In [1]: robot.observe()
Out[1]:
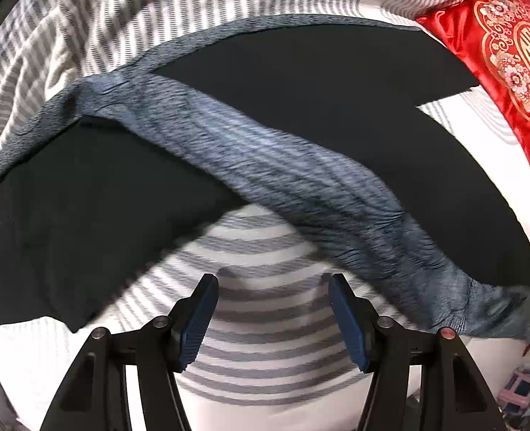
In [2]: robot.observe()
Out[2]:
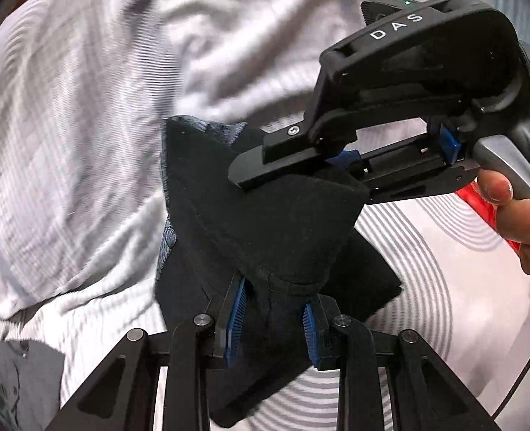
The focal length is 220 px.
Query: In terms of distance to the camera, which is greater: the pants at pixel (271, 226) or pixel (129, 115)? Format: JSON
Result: {"value": "pixel (129, 115)"}
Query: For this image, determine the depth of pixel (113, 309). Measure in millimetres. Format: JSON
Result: {"value_mm": 296}
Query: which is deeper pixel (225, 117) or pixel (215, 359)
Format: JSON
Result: {"value": "pixel (225, 117)"}
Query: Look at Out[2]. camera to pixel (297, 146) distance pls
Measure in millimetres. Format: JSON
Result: {"value_mm": 89}
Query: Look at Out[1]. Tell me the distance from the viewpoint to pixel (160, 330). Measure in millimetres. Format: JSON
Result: {"value_mm": 75}
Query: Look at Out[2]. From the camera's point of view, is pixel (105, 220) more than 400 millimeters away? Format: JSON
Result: {"value": false}
